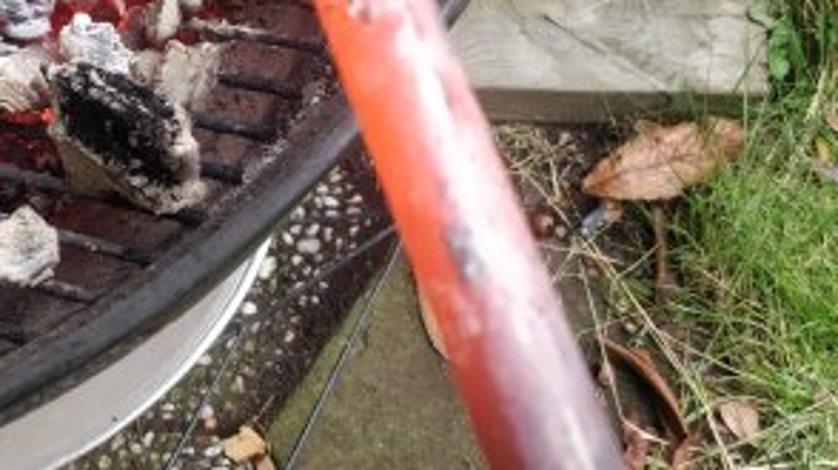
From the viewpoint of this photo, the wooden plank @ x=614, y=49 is 4.6 feet away.
